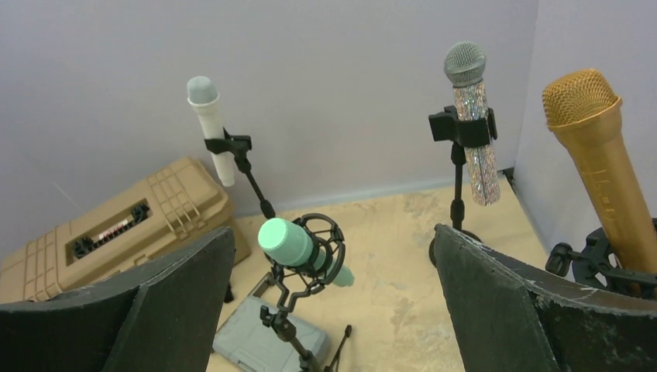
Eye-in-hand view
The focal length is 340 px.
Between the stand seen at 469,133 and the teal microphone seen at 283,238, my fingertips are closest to the teal microphone.
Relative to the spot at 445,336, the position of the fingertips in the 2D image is higher.
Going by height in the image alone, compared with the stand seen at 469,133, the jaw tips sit lower.
